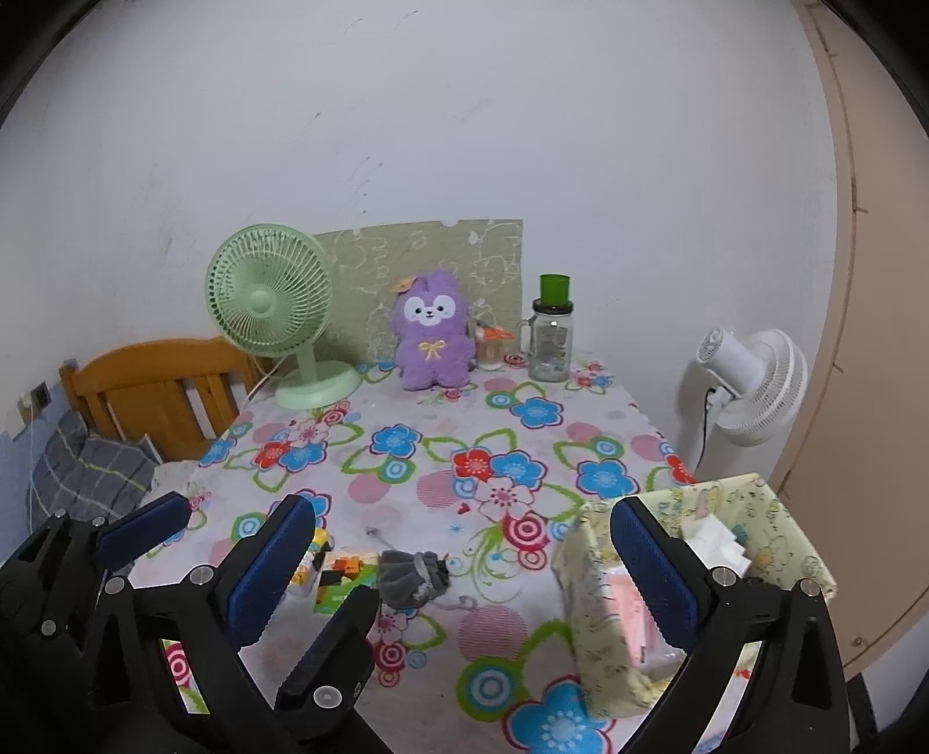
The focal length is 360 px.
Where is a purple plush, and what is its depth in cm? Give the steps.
Position in the image: (430, 315)
Edge pixels: (396, 333), (465, 327)
Size in pixels = √((465 − 396)² + (333 − 327)²) = 69 px
Real size ≈ 12.6 cm
Distance from the camera = focal length × real size / size in pixels = 360 × 12.6 / 69 = 65.7 cm
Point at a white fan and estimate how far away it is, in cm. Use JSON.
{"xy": [762, 375], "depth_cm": 58.2}
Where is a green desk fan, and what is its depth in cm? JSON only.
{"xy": [269, 286], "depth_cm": 44.5}
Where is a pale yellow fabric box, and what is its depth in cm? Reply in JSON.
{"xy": [601, 666], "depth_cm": 15.8}
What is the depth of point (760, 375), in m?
0.585
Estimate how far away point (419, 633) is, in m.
0.254
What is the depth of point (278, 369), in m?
0.753
